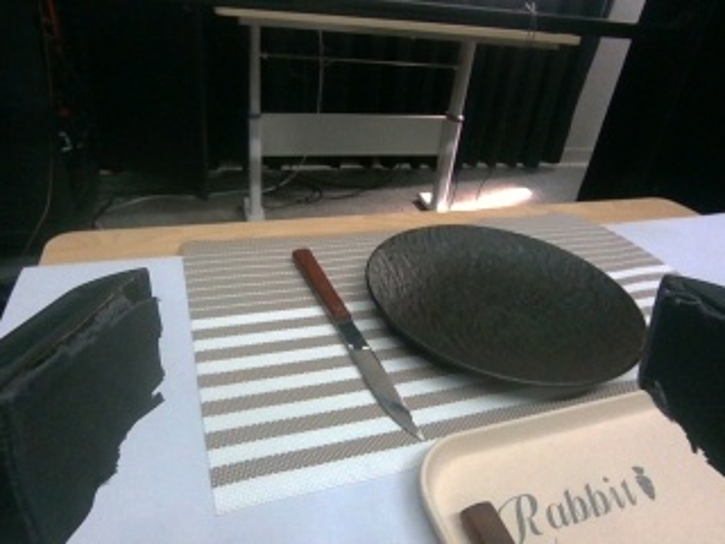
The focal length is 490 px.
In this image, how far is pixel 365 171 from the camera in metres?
2.383

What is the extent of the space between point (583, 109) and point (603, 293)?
267.8 centimetres

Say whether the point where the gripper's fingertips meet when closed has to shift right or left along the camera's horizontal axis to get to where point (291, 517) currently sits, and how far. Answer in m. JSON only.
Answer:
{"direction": "left", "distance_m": 0.041}

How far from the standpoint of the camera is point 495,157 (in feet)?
8.563

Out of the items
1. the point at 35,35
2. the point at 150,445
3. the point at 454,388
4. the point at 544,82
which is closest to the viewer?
the point at 150,445

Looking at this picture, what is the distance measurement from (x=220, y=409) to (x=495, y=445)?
0.154 m

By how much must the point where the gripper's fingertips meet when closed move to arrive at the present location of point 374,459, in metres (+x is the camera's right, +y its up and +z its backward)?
(-0.001, -0.091, -0.147)

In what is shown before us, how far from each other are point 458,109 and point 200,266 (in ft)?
5.361

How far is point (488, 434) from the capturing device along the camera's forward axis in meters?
0.270

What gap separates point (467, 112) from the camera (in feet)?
7.866

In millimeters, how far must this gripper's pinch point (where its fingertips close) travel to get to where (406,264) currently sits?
297

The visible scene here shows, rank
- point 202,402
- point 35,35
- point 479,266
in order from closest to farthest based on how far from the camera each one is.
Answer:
point 202,402, point 479,266, point 35,35

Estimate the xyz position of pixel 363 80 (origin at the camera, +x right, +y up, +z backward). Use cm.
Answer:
(0.4, 79.1, -203.1)

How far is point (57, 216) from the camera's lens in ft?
4.396

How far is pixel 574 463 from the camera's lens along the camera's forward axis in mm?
269

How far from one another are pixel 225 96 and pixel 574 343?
1914 mm

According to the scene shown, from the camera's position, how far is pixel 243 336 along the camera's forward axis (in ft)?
1.093

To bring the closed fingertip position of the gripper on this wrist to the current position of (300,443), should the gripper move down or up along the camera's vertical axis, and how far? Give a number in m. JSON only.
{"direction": "down", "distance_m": 0.085}

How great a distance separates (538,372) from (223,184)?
6.456ft

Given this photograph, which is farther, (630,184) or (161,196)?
(161,196)

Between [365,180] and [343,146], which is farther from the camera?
[365,180]

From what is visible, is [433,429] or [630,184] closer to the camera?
[433,429]

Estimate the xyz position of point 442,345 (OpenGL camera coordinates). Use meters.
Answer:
(0.052, -0.048, -0.321)

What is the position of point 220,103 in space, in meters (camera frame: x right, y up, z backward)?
(-0.570, 0.679, -1.967)

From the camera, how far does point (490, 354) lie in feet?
1.075

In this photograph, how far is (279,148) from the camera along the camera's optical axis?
177.7cm

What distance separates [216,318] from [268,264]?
0.273 feet
